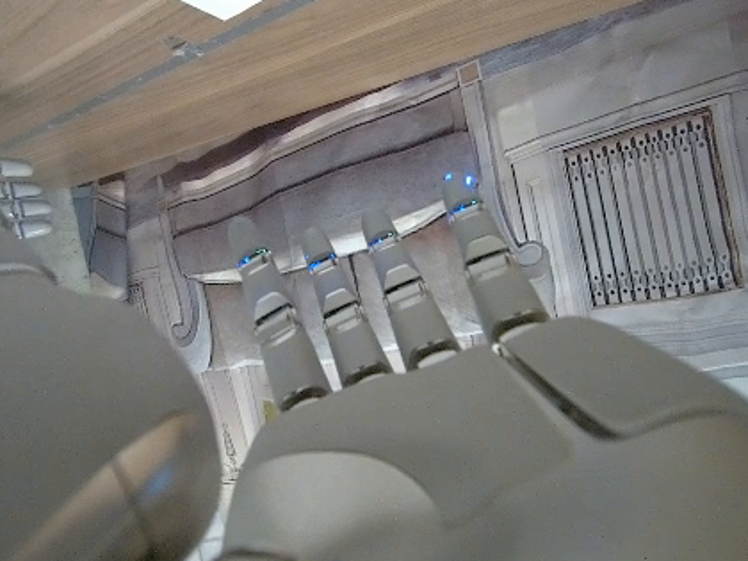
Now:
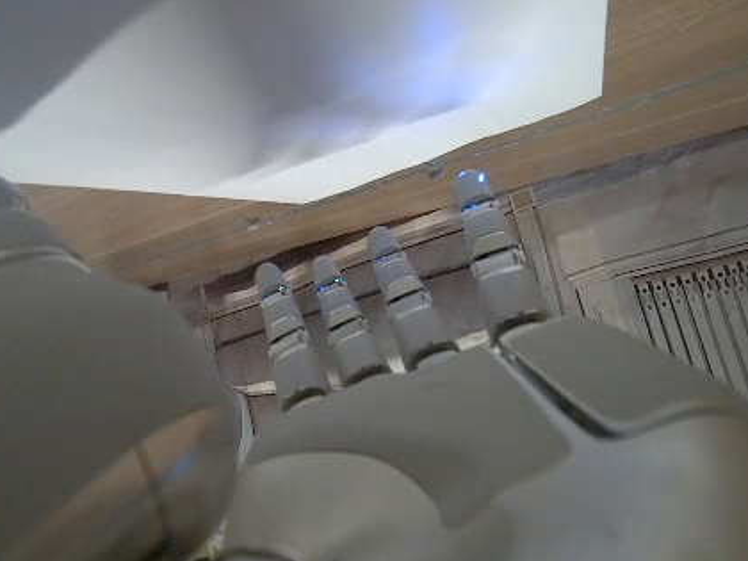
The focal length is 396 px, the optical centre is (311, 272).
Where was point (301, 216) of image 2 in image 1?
[233, 52]
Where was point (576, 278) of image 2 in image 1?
[512, 153]
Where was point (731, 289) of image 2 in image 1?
[649, 157]
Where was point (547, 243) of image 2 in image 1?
[489, 117]
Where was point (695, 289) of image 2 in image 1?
[618, 159]
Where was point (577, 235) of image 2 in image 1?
[517, 109]
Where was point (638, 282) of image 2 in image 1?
[568, 155]
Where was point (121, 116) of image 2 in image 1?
out of view
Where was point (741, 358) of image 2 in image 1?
[651, 224]
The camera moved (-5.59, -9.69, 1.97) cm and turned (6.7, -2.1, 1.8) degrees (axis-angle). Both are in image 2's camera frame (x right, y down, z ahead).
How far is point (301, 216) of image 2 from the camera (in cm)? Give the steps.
Same point in image 1: (233, 52)
Lens distortion: small, but non-square pixels can throw off triangulation
Estimated depth ≈ 38.3 cm
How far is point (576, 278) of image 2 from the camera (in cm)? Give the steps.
Same point in image 1: (512, 153)
Lens distortion: small, but non-square pixels can throw off triangulation
Estimated depth ≈ 49.4 cm
